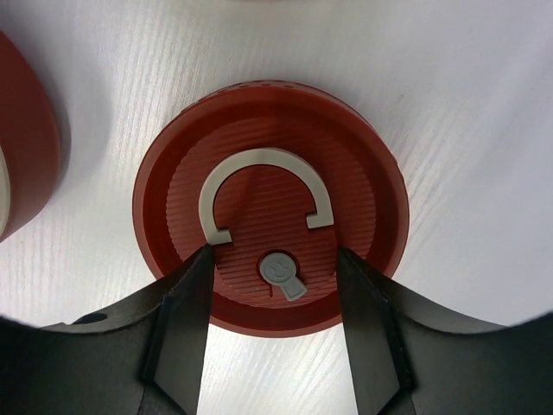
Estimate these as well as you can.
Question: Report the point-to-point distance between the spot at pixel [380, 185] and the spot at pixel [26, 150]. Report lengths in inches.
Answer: 5.4

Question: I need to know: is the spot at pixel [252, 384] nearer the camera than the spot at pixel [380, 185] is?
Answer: no

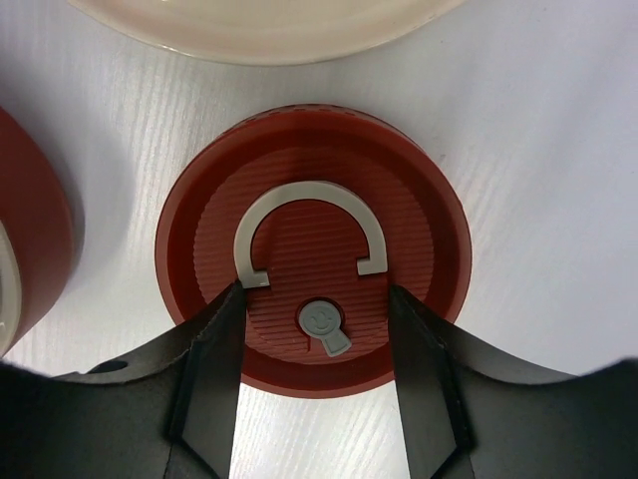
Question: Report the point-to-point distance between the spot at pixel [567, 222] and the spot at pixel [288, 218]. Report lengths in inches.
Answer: 4.4

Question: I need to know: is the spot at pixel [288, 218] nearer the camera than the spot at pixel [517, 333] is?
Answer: yes

